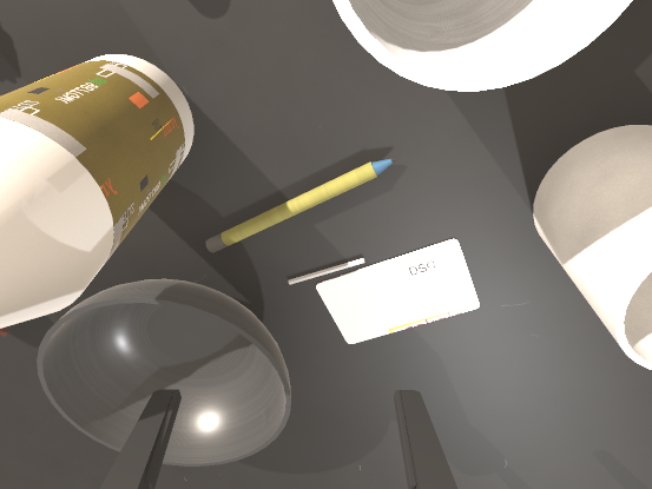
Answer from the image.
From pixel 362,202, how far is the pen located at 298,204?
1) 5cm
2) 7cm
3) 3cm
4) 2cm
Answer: 3
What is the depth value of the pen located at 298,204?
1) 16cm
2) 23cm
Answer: 2
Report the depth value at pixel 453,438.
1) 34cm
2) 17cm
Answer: 1
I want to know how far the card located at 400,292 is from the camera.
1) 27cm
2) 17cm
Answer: 1
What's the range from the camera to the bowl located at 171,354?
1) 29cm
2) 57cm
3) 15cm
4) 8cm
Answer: 1
